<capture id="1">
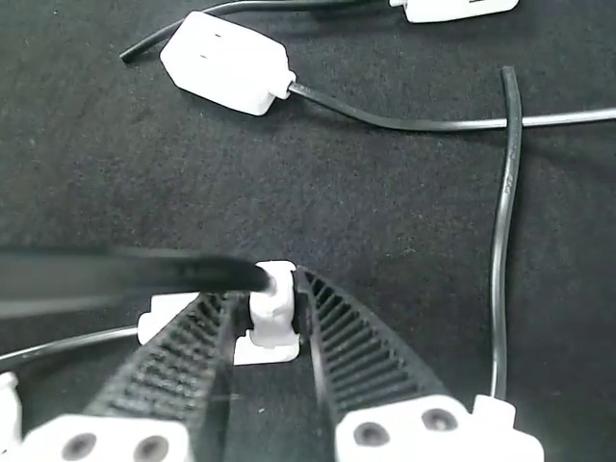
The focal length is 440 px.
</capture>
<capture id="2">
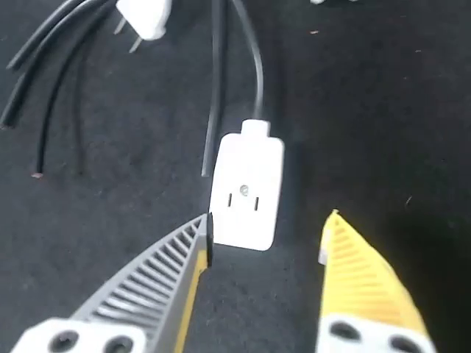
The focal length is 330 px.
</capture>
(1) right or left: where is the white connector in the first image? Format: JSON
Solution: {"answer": "left"}
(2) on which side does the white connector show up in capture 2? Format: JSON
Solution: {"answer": "left"}
